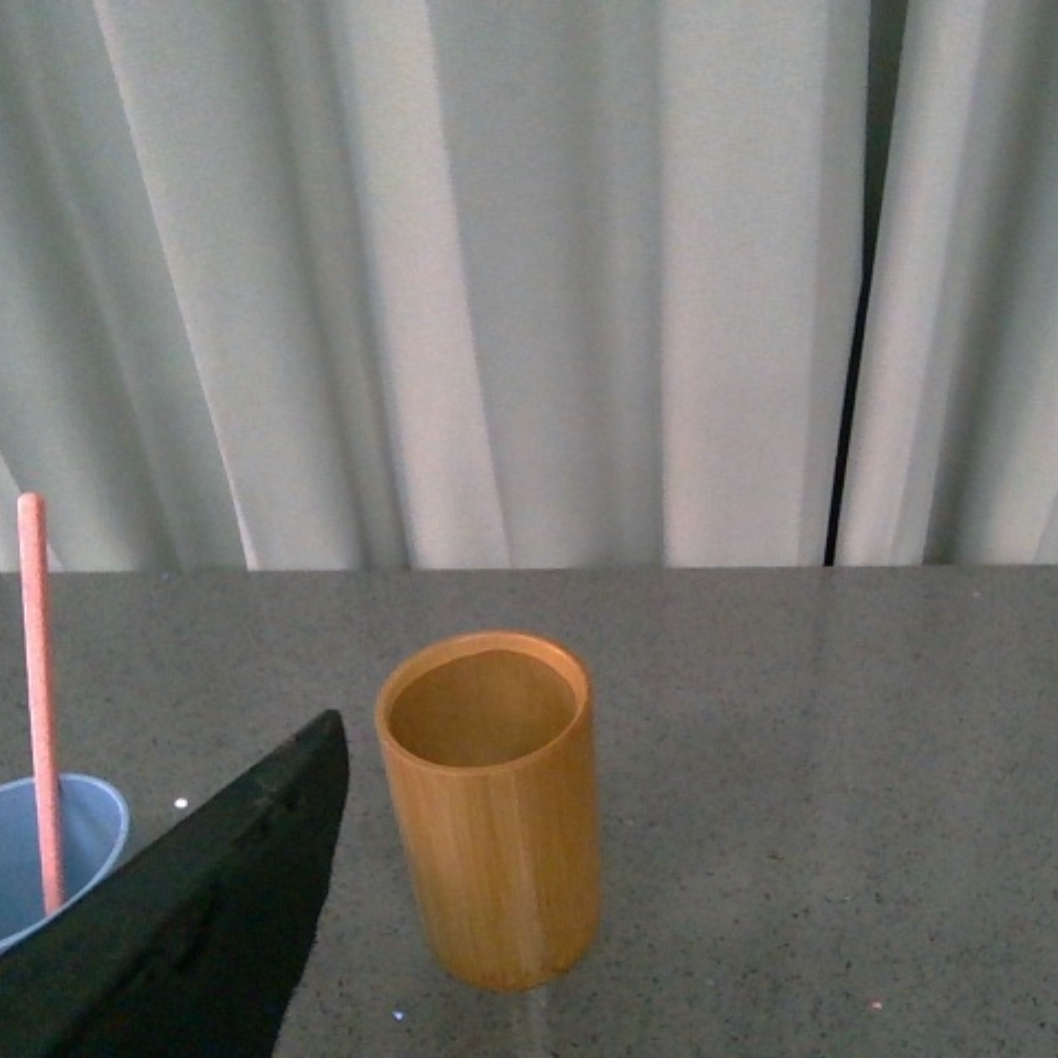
- Jaw opening for the cup @ 488,710? No need to be exact. Tell me briefly.
- 7cm or so.
- Looking at this picture, how long is the cup @ 488,710? No need to be exact. Tell me briefly.
- I'd say 15cm.
- Say the depth of the cup @ 488,710. No need to be exact. Tell me briefly.
- Looks like 37cm.
